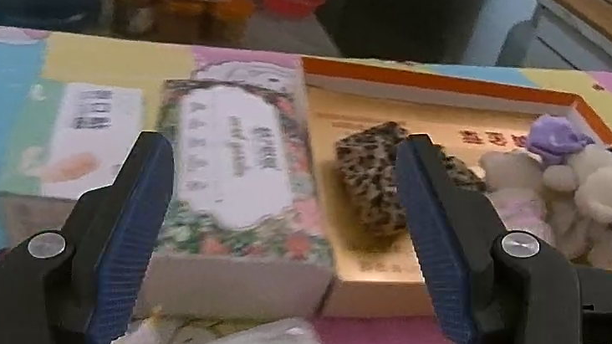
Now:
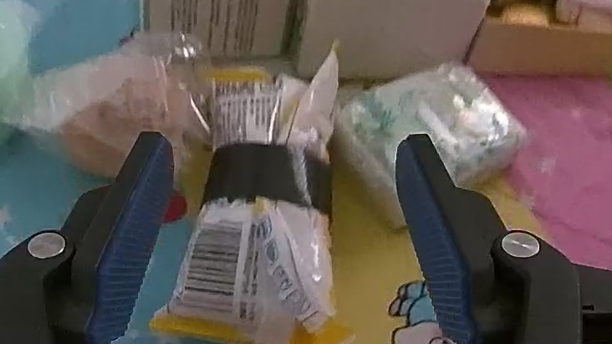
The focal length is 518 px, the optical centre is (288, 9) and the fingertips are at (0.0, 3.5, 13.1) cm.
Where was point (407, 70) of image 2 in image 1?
[254, 317]
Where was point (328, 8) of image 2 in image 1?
[159, 271]
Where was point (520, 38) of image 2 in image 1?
[381, 294]
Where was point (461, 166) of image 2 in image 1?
out of view
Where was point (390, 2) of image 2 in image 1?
[220, 271]
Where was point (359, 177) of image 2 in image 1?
out of view
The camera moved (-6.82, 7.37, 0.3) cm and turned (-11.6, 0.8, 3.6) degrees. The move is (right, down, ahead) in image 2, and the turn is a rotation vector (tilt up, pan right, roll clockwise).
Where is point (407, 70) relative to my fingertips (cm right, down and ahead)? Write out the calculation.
In image 1: (254, 317)
Lens distortion: noticeable, but triangulation still works here
Without the rotation = (254, 317) rotated by (11.6, -0.8, -3.6) degrees = (265, 190)
Disparity in x = 265 − 407 = -142 px
Pixels from centre = 265 − 288 = -23 px
Depth = (focal length × move right − pixels from centre × move ahead) ÷ disparity = (518 × (-6.82) − (-23) × 0.3) ÷ (-142) = (-3532.76 − (-6.9)) ÷ (-142) = -3525.86 ÷ (-142) = 24.8 cm
Right of the camera = (x − centre x) × depth ÷ focal length = (407 − 288) × 24.8 ÷ 518 = 5.7 cm
Down from the camera = (y − centre y) × depth ÷ focal length = (70 − 9) × 24.8 ÷ 518 = 2.9 cm
Offset = (right, down, depth) − fingertips = (5.7, 2.9, 24.8) − (0.0, 3.5, 13.1) = (5.7, -0.6, 11.7) cm
Between the fingers? no
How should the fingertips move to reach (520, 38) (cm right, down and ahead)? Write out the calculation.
In image 1: (381, 294)
Lens distortion: noticeable, but triangulation still works here
Without the rotation = (381, 294) rotated by (11.6, -0.8, -3.6) degrees = (379, 164)
Disparity in x = 379 − 520 = -141 px
Pixels from centre = 379 − 288 = 91 px
Depth = (focal length × move right − pixels from centre × move ahead) ÷ disparity = (518 × (-6.82) − 91 × 0.3) ÷ (-141) = (-3532.76 − 27.3) ÷ (-141) = -3560.06 ÷ (-141) = 25.2 cm
Right of the camera ≈ 12.2 cm
Down from the camera ≈ 1.6 cm
Offset = (right, down, depth) − fingertips = (12.2, 1.6, 25.2) − (0.0, 3.5, 13.1) = (12.2, -1.9, 12.1) cm
Between the fingers? no
